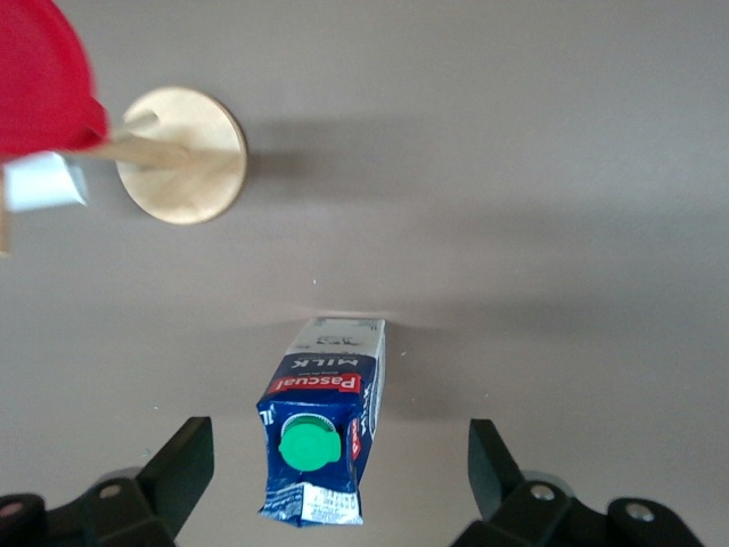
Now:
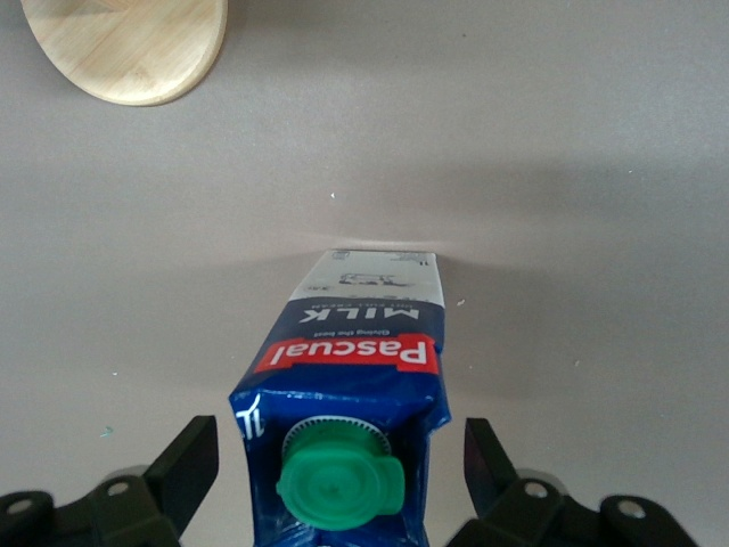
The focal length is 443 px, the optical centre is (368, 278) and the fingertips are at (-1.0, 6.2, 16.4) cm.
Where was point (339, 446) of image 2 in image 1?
[309, 427]
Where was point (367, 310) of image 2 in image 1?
[329, 360]
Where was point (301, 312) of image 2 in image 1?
[292, 362]
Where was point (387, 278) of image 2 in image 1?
[347, 339]
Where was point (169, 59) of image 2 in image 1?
[208, 196]
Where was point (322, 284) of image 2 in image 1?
[306, 344]
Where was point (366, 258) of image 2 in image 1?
[336, 324]
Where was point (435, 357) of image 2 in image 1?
[359, 384]
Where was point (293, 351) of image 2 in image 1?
[287, 382]
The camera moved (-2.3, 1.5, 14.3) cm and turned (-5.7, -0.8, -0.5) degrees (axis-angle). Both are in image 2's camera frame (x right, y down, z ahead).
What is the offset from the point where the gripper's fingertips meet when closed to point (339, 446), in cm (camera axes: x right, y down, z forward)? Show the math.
In image 1: (309, 427)
Lens distortion: small
Without the rotation = (309, 427) rotated by (5.7, 0.8, 0.5) degrees = (316, 379)
Disparity in y = 379 - 446 = -67 px
Pixels from centre = 379 - 278 = 101 px
Depth = (focal length * move down - pixels from centre * move ahead) / disparity = (443 * 1.5 - 101 * 14.3) / (-67) = (664.5 - 1444.3) / (-67) = -779.8 / (-67) = 11.6 cm
Right of the camera = (x - centre x) * depth / focal length = (339 - 368) * 11.6 / 443 = -0.8 cm
Down from the camera = (y - centre y) * depth / focal length = (446 - 278) * 11.6 / 443 = 4.4 cm
From the fingertips = (right, down, depth) - fingertips = (-0.8, 4.4, 11.6) - (-1.0, 6.2, 16.4) = (0.2, -1.8, -4.8) cm
Between the fingers? no
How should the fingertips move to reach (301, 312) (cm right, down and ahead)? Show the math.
In image 1: (292, 362)
Lens distortion: small
Without the rotation = (292, 362) rotated by (5.7, 0.8, 0.5) degrees = (299, 316)
Disparity in y = 316 - 312 = 4 px, too small to triangulate
Estimated depth ~ 18.2 cm
Right of the camera = (x - centre x) * depth / focal length = (301 - 368) * 18.2 / 443 = -2.8 cm
Down from the camera = (y - centre y) * depth / focal length = (312 - 278) * 18.2 / 443 = 1.4 cm
From the fingertips = (right, down, depth) - fingertips = (-2.8, 1.4, 18.2) - (-1.0, 6.2, 16.4) = (-1.8, -4.8, 1.8) cm
Between the fingers? no
